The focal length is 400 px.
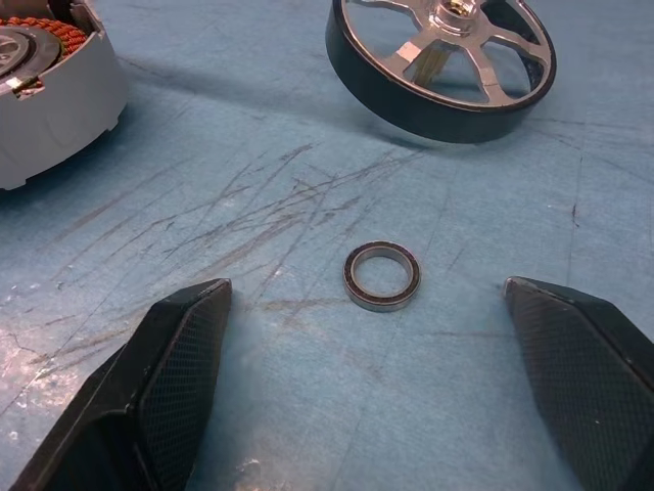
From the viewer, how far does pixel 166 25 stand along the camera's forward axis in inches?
8.40

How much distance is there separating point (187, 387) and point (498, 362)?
0.241ft

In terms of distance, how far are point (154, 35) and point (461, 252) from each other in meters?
0.189

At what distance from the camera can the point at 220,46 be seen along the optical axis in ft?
0.648

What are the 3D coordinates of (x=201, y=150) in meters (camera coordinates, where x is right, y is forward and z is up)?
(-0.044, 0.148, 0.035)

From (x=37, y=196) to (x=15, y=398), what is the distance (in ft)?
0.225

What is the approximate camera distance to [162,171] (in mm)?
141

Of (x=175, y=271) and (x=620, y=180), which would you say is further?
(x=620, y=180)

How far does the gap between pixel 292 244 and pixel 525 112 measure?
0.096m

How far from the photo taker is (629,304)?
111 millimetres

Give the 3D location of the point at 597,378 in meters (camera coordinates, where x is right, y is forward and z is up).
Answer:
(0.047, 0.068, -0.023)

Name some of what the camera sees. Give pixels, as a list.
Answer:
- small ring [382, 275]

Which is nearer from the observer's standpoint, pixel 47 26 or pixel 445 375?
pixel 445 375

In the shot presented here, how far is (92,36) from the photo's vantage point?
0.126m

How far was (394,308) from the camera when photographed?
108 millimetres

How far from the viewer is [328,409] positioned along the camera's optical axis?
9.3 centimetres

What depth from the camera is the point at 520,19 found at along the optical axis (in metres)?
0.167

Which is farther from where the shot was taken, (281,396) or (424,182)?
(424,182)
